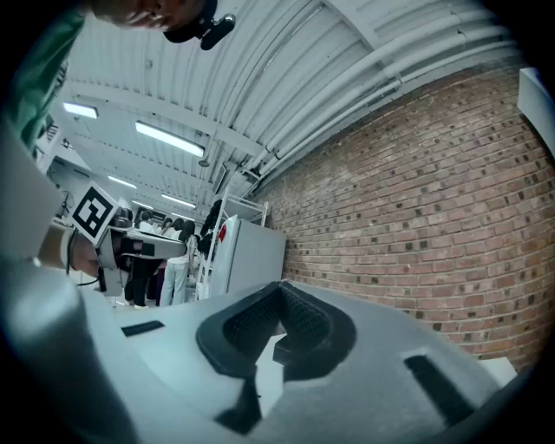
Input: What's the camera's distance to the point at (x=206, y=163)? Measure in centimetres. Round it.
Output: Its depth is about 196 centimetres.
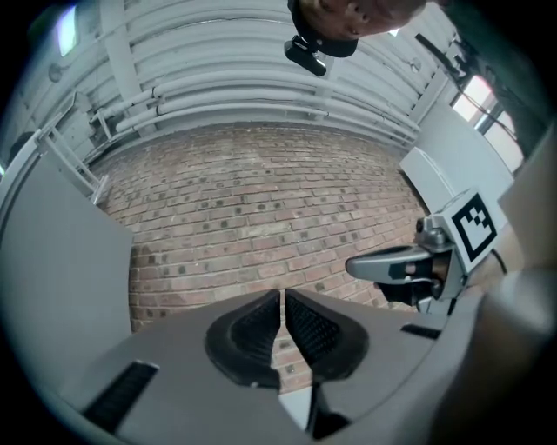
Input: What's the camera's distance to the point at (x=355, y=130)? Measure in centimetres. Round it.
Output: Its depth is about 131 centimetres.
